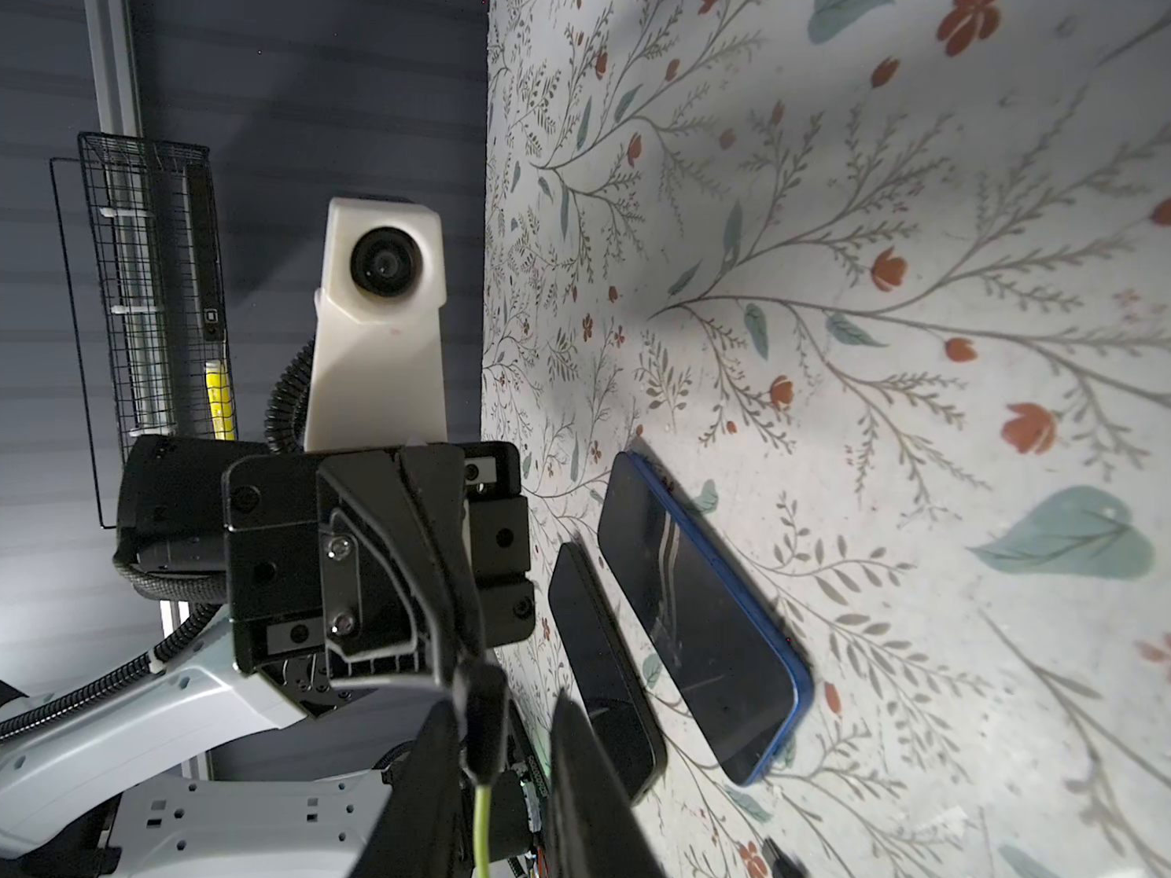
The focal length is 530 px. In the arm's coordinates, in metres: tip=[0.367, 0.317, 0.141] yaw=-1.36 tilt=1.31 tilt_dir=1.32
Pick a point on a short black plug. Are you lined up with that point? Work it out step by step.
Short black plug: at (486, 724)
Spot straight below the gripper: (513, 733)
Error right in the image ≈ 0.004 m
Error up in the image ≈ 0.004 m
Image right, in the arm's axes = (cos(yaw), sin(yaw)) = (cos(-1.36), sin(-1.36)) = (0.209, -0.978)
Image up, in the arm's axes = (-sin(yaw), cos(yaw)) = (0.978, 0.209)
Move = error right × image right + error up × image up = 0.004 × (0.209, -0.978) + 0.004 × (0.978, 0.209) = (0.005, -0.003) m
New position = tip + move = (0.367, 0.317) + (0.005, -0.003) = (0.372, 0.314) m
Distance to move = √(0.005² + (-0.003)²) = 0.006 m
Lined up (within 0.02 m)? 0.006 < 0.02, so yes
